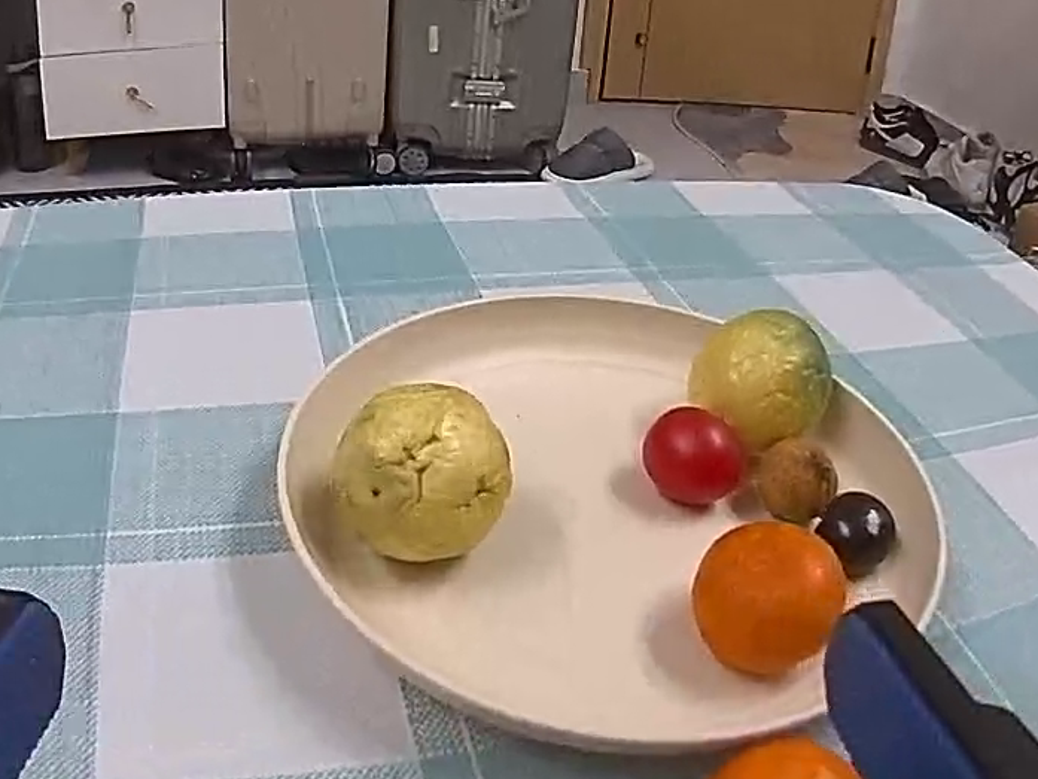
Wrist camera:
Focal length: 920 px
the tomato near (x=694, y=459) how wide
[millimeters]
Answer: 35 mm.
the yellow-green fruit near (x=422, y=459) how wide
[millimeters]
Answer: 55 mm.
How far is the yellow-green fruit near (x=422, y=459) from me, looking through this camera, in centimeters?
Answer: 27.2 cm.
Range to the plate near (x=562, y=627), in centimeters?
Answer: 27.7 cm.
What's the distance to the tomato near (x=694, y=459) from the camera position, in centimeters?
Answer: 31.7 cm.
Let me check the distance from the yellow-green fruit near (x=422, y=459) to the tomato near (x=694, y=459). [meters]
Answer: 0.106 m.
